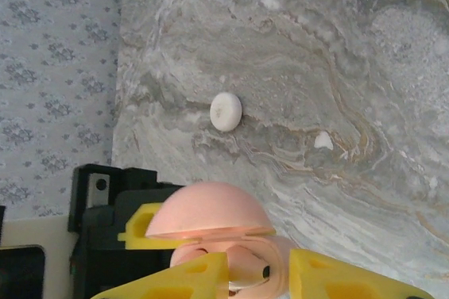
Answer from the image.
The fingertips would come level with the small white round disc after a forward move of 30 centimetres.
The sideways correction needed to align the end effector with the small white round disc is 4 centimetres left.
